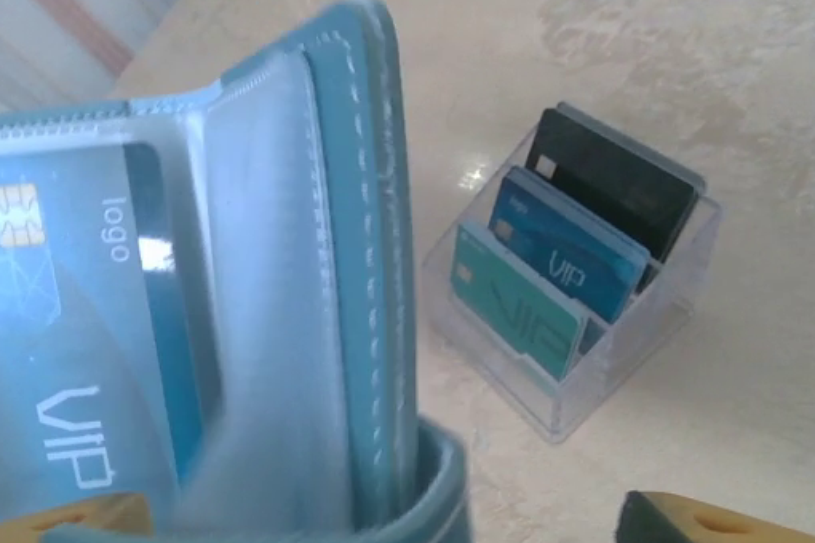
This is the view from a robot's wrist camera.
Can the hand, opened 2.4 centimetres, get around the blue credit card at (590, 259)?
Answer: No.
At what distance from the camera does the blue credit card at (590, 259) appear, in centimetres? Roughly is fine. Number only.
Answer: 28
